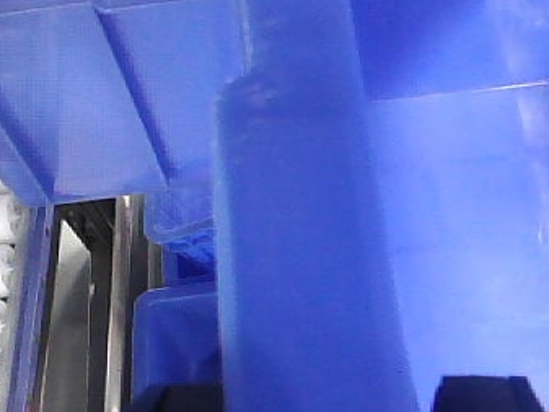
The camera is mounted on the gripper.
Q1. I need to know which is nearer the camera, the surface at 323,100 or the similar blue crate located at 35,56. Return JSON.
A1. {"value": "surface at 323,100"}

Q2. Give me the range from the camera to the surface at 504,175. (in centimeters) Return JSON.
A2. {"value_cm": 29.4}

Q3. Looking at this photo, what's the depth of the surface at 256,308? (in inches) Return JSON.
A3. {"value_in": 4.2}

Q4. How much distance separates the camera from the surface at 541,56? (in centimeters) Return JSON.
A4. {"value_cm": 29.4}

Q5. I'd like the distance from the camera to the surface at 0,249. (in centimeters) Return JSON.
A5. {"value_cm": 46.9}

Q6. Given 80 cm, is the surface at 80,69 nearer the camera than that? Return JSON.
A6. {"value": true}

